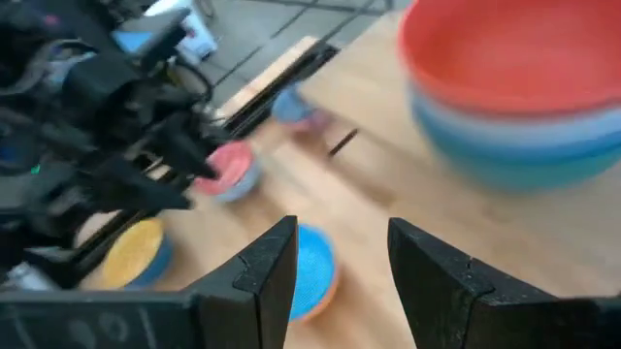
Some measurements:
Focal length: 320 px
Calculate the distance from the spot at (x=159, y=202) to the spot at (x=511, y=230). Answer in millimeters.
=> 388 mm.
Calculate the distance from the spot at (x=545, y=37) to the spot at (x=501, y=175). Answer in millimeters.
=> 127 mm.
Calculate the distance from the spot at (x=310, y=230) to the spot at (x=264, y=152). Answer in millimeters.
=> 273 mm.
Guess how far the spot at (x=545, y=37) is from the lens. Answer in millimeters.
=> 242 mm.
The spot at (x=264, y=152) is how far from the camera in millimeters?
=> 640 mm.
